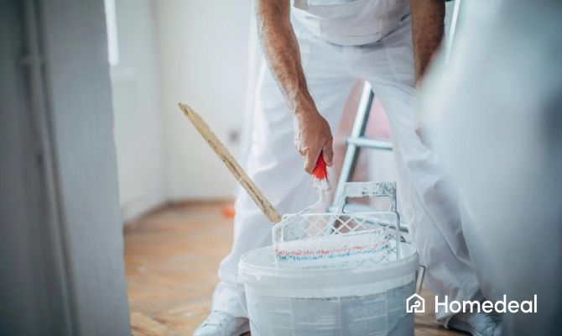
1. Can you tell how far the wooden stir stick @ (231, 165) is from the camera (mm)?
Maybe 2360 millimetres.
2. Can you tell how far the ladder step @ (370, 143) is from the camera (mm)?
Maybe 3056 millimetres.
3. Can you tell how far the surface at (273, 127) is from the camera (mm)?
Maybe 2676 millimetres.
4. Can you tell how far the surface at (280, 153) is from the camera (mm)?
Maybe 2676 millimetres.
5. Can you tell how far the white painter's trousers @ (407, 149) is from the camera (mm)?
Maybe 2625 millimetres.
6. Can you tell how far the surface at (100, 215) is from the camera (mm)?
Maybe 2175 millimetres.
